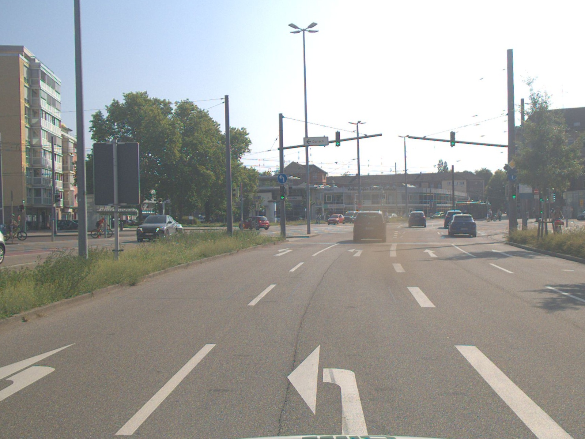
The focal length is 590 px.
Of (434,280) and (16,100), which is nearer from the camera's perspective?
(434,280)

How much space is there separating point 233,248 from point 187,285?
9.38 metres

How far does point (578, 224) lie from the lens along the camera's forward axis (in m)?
22.5

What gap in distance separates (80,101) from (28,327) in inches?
267

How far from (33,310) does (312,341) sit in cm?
444

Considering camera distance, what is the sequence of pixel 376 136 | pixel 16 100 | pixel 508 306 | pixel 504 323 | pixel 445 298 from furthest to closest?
1. pixel 16 100
2. pixel 376 136
3. pixel 445 298
4. pixel 508 306
5. pixel 504 323

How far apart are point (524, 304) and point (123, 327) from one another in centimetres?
667

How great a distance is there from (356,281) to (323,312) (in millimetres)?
4482

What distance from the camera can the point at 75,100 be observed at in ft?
44.7

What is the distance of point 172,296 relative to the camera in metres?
11.4

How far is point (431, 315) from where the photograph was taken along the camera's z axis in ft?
30.0

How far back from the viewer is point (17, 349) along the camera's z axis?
6.87m

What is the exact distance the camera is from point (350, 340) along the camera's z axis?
7.43 meters

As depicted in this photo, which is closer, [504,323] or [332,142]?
[504,323]

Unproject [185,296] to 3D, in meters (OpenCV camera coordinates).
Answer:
(-2.05, 1.40, 11.41)

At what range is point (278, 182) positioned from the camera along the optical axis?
116ft

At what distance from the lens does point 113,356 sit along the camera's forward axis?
21.8ft

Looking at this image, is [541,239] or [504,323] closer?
[504,323]

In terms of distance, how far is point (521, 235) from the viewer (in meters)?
29.1

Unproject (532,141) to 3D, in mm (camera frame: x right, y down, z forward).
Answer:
(10815, -3355, 26187)

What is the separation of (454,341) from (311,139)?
94.7ft

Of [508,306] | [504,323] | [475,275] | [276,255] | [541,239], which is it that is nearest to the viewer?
[504,323]

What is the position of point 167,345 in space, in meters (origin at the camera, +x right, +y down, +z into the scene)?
(-1.49, 1.43, 7.15)
